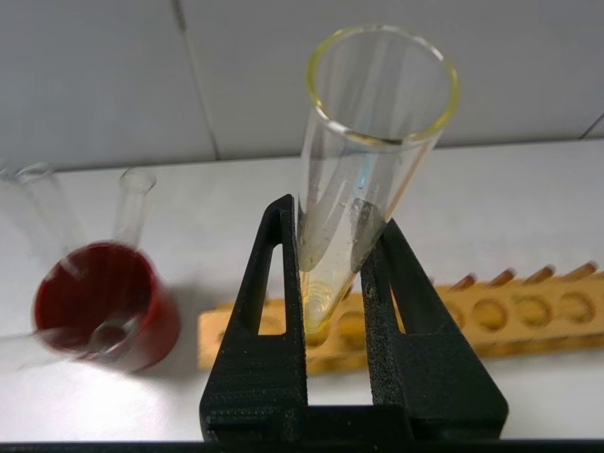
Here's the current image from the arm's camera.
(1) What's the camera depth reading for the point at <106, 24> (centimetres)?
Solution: Approximately 28.0 centimeters
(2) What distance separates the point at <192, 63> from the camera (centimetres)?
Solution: Approximately 31.8 centimeters
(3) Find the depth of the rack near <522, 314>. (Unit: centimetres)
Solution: Approximately 27.5 centimeters
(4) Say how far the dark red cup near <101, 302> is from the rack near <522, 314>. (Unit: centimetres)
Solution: Approximately 30.5 centimeters
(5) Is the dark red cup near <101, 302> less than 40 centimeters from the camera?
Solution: Yes
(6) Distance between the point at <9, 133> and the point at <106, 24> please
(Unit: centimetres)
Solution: Approximately 17.0 centimeters
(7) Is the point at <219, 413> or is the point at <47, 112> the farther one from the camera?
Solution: The point at <47, 112>
